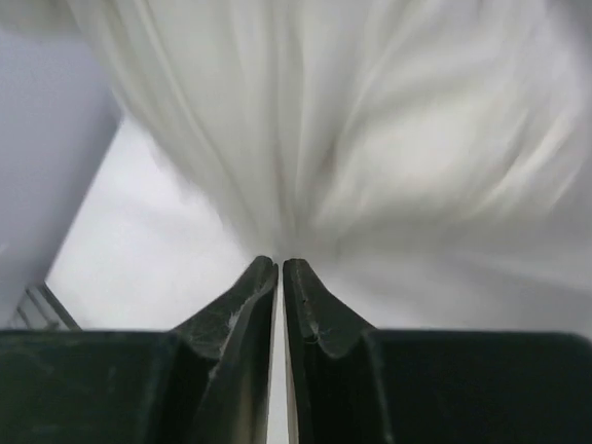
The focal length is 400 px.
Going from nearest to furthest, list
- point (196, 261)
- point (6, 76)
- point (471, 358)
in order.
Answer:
point (471, 358) < point (196, 261) < point (6, 76)

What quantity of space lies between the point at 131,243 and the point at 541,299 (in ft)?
1.308

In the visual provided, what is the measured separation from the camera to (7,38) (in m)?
0.521

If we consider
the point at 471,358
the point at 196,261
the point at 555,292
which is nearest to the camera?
the point at 471,358

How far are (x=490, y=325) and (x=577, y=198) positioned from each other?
0.079 m

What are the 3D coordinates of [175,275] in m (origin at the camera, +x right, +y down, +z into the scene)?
(-0.114, 0.051, 0.379)

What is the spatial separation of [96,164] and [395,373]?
699 mm

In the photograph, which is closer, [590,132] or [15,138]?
[590,132]

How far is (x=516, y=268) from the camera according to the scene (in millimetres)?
220

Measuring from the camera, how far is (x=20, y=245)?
59.6 cm

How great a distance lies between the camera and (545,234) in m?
0.215

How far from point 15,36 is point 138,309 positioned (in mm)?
422

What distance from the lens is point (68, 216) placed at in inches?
24.80

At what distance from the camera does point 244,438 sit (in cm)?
7.1

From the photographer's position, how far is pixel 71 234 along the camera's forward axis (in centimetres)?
58.1

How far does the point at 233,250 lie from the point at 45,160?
16.52 inches

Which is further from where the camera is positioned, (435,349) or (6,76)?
(6,76)

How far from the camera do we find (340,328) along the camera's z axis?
8.5 cm

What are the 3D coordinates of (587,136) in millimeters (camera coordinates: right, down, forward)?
(152, -45, 212)

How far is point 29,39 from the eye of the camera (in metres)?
0.538

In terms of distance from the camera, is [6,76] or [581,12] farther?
[6,76]

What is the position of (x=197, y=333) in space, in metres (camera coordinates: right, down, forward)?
(-0.020, 0.023, 0.081)
